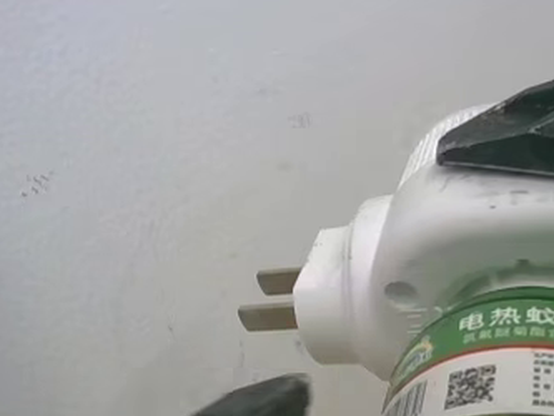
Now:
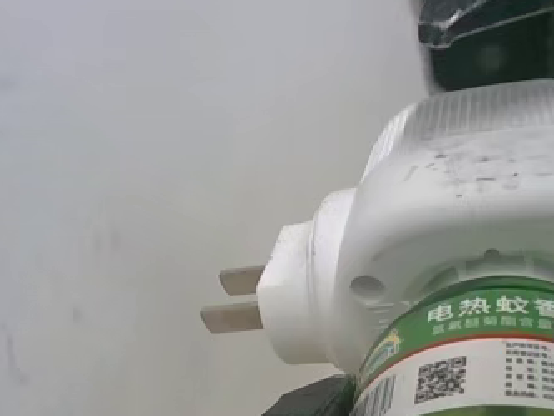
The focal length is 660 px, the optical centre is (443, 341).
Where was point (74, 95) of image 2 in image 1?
[345, 144]
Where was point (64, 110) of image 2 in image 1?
[334, 157]
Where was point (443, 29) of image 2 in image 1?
moved
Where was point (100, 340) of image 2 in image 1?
[310, 375]
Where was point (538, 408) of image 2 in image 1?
moved
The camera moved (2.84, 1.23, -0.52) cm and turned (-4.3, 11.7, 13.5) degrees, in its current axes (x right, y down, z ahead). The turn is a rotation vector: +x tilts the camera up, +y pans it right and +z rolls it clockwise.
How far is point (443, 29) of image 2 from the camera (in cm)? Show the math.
In image 1: it moved, so can't triangulate
Estimated depth ≈ 10.0 cm
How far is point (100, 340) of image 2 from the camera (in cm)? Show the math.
In image 1: (310, 375)
Lens distortion: small
Corrected for the turn = (310, 375) rotated by (4.3, -11.7, -13.5) degrees = (170, 375)
Disparity in x = 170 - 100 = 70 px
Pixels from centre = 170 - 443 = -273 px
Depth = (focal length · move right - pixels from centre · move ahead) / disparity = (660 · 2.84 - (-273) · (-0.52)) / 70 = (1874.4 - 141.96) / 70 = 1732.44 / 70 = 24.7 cm
